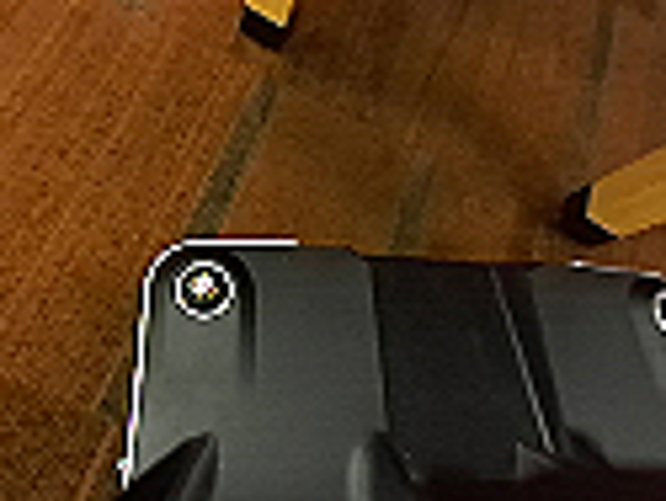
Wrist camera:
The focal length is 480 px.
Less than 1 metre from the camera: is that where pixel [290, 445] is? Yep
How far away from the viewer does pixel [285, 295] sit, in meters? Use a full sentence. The distance between the lens and pixel [285, 295] is 0.467 metres.
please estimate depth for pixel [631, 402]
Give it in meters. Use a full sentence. From where the picture was taken, pixel [631, 402] is about 0.538 metres away.
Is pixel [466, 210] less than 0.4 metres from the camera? Nope
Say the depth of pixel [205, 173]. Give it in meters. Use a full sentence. Pixel [205, 173] appears at a camera distance of 0.758 metres.
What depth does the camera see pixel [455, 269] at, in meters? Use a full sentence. Pixel [455, 269] lies at roughly 0.566 metres from the camera.
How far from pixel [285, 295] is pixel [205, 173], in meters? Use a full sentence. A string stretched from pixel [205, 173] to pixel [285, 295] would measure 0.371 metres.
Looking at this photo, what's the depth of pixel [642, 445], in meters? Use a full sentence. The depth of pixel [642, 445] is 0.520 metres.
